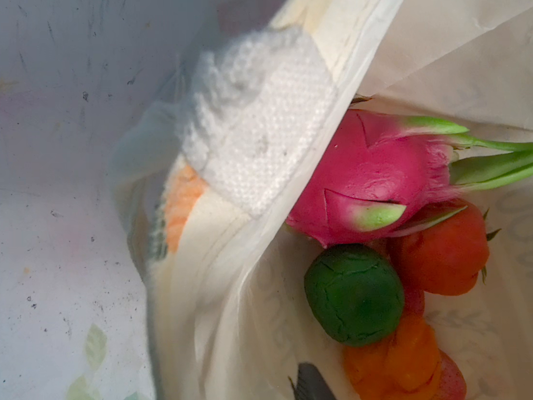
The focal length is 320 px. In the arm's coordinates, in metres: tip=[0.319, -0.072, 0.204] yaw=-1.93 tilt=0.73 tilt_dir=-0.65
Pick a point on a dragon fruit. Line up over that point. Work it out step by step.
Dragon fruit: pixel (369, 172)
Where the gripper would land: (182, 308)
Offset right in the picture ~ 0.087 m
Offset up in the picture ~ 0.079 m
Picture right, in the arm's axes = (cos(yaw), sin(yaw)) = (cos(-1.93), sin(-1.93)) = (-0.352, -0.936)
Picture up, in the arm's axes = (-sin(yaw), cos(yaw)) = (0.936, -0.352)
Move = offset right * picture right + offset up * picture up = 0.087 * (-0.352, -0.936) + 0.079 * (0.936, -0.352) = (0.043, -0.109) m
New position = tip + move = (0.319, -0.072) + (0.043, -0.109) = (0.362, -0.181) m
Length of the move = sqrt(0.043**2 + (-0.109)**2) = 0.117 m
Lined up already (within 0.02 m)? 0.117 >= 0.02, so no
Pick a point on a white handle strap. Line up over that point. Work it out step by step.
White handle strap: pixel (258, 116)
Where the gripper would land: (182, 308)
Offset right in the picture ~ -0.007 m (measured parallel to the ground, though from here the point appears right of the landing spot)
Offset up in the picture ~ 0.057 m
Picture right, in the arm's axes = (cos(yaw), sin(yaw)) = (cos(-1.93), sin(-1.93)) = (-0.352, -0.936)
Picture up, in the arm's axes = (-sin(yaw), cos(yaw)) = (0.936, -0.352)
Move = offset right * picture right + offset up * picture up = -0.007 * (-0.352, -0.936) + 0.057 * (0.936, -0.352) = (0.056, -0.014) m
New position = tip + move = (0.319, -0.072) + (0.056, -0.014) = (0.375, -0.086) m
Length of the move = sqrt(0.056**2 + (-0.014)**2) = 0.058 m
Lined up already (within 0.02 m)? 0.058 >= 0.02, so no
